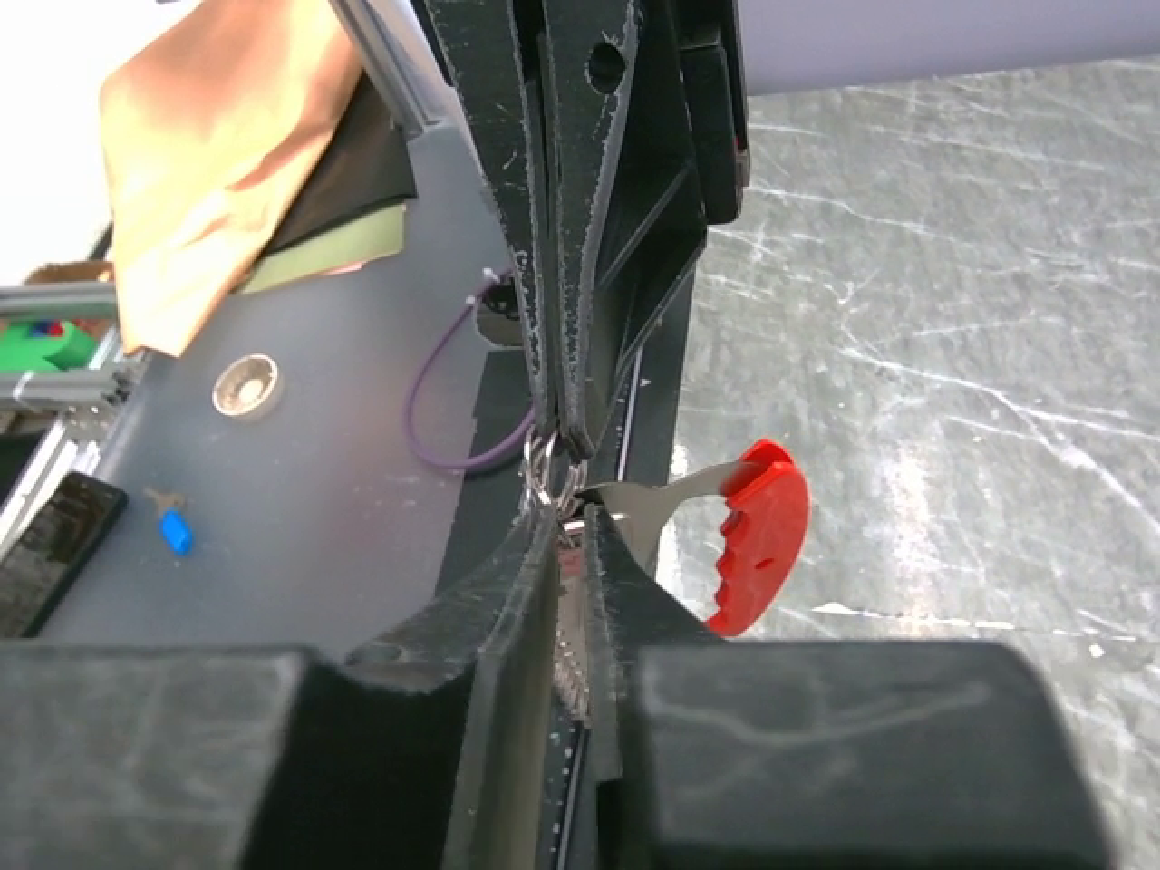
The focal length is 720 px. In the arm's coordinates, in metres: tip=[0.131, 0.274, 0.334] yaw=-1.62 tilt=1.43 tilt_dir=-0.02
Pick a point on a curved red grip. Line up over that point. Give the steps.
Curved red grip: pixel (767, 499)
Where the gripper would land: (577, 534)
Error right in the picture ~ 0.042 m
Error up in the picture ~ 0.024 m
Picture right, in the arm's axes = (cos(yaw), sin(yaw)) = (cos(-1.62), sin(-1.62)) = (-0.049, -0.999)
Picture up, in the arm's axes = (-sin(yaw), cos(yaw)) = (0.999, -0.049)
Move = error right * picture right + error up * picture up = 0.042 * (-0.049, -0.999) + 0.024 * (0.999, -0.049) = (0.022, -0.043) m
Target = tip + move = (0.131, 0.274) + (0.022, -0.043) = (0.153, 0.231) m
Distance to move = sqrt(0.022**2 + (-0.043)**2) = 0.048 m
Already lined up (within 0.02 m)? 0.048 >= 0.02, so no
